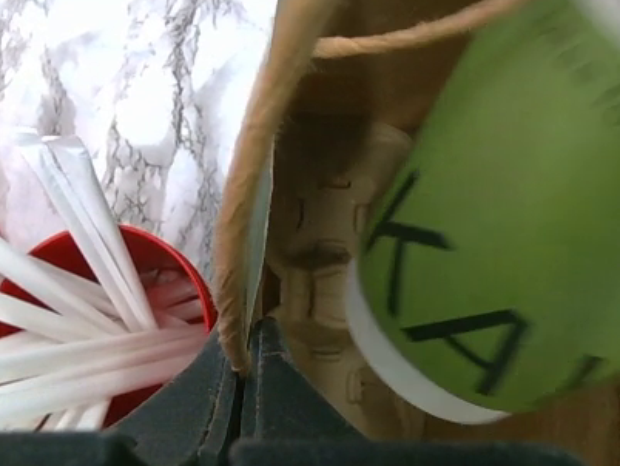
the spot at pixel [128, 219] behind the spot at pixel [165, 281] (depth) (m): 0.068
the spot at pixel [346, 192] behind the spot at pixel [542, 358] (depth) (m): 0.193
the spot at pixel [492, 293] behind the spot at pixel [566, 91] (depth) (m): 0.025
